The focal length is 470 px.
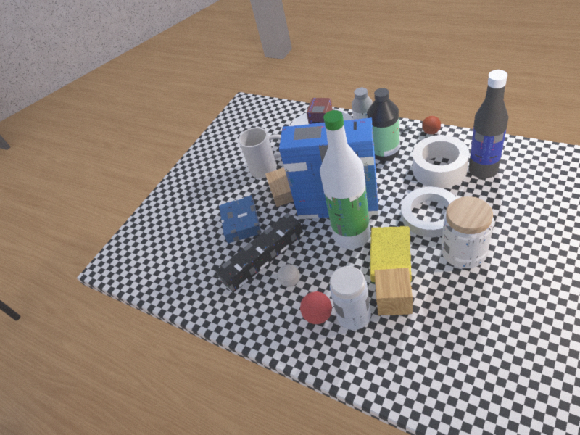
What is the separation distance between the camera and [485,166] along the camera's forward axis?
96.0 centimetres

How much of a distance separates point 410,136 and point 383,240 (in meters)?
0.335

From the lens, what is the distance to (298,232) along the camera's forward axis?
96.6 cm

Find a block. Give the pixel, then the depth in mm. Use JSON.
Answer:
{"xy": [279, 186], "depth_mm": 1043}

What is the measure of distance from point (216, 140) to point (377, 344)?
70.6 centimetres

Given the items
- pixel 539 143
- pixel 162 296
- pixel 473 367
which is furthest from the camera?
pixel 539 143

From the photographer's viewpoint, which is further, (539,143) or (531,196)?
(539,143)

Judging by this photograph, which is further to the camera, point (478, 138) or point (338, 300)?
point (478, 138)

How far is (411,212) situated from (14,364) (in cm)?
175.5

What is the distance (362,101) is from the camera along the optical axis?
1.086 m

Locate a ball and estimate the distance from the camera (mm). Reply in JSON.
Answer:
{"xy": [288, 275], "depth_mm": 878}

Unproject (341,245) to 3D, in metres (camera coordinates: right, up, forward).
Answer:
(0.103, -0.056, 0.939)

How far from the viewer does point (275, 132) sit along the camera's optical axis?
4.010 ft

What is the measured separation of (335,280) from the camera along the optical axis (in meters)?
0.758

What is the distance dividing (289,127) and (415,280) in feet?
1.216

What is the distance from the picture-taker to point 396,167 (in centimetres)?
105.7

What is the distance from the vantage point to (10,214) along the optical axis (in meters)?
2.506

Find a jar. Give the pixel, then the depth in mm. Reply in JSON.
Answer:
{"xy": [350, 297], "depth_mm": 741}

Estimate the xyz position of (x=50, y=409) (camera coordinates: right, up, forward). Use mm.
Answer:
(-880, -707, 1729)

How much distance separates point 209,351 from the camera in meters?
1.753
